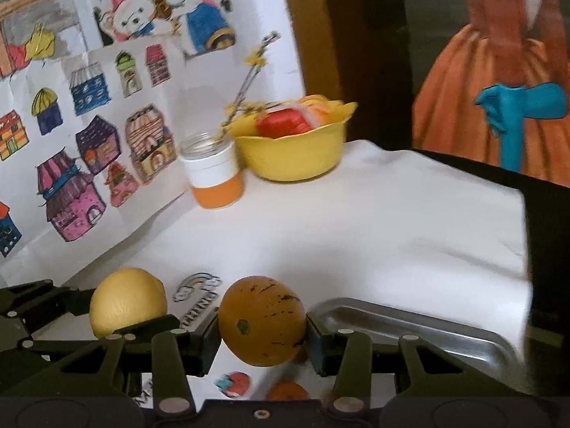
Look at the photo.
[request] If a text caption were centered exactly between the beige ball seen at [131, 297] and the speckled orange fruit seen at [262, 317], on which side of the caption would the beige ball seen at [131, 297] be: left or right?
[reply] left
[request] Mirror the photo across its vertical centre line. From the beige ball seen at [131, 297], which way is the speckled orange fruit seen at [262, 317] now, right or left?
[reply] left
[request] With focus locked on the speckled orange fruit seen at [262, 317], does the beige ball seen at [131, 297] sit in front of the focus or behind the focus?
[reply] behind the focus
